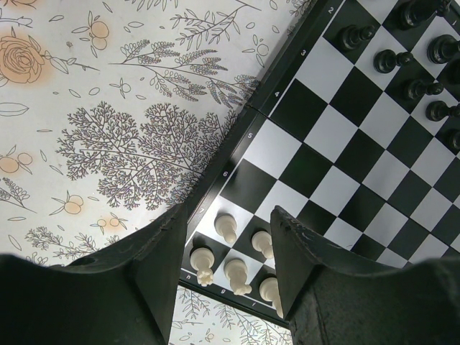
Question: Splitting the photo down the middle, which half would be safe to throw away if the part of the board near (331, 146) is needed, right or left?
Answer: left

Question: If you stuck a marker halfway between the corner pawn near (269, 290) and the half-hidden pawn near (387, 60), which side of the marker would the corner pawn near (269, 290) be on, right or left?
Answer: left

Question: If the photo were cut along a vertical line running between the half-hidden pawn near (387, 60) and the corner pawn near (269, 290), which piece would hold the corner pawn near (269, 290), the left or right one?
Answer: left

Question: If you cut the picture in two and binned the half with the part of the board near (331, 146), which half, right or left, did you bin?
Answer: right

